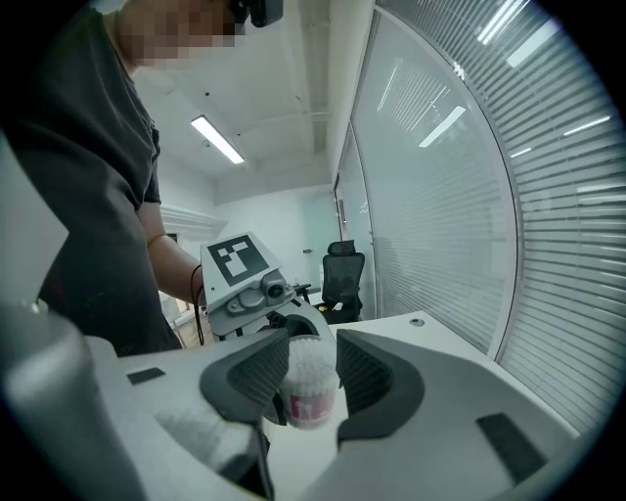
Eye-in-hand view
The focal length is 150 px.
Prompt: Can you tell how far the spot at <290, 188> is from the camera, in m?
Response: 3.253

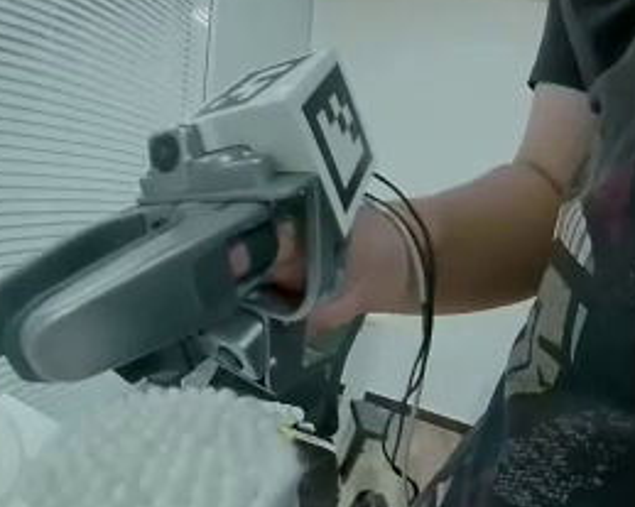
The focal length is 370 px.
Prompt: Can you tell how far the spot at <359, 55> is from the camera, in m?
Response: 2.148

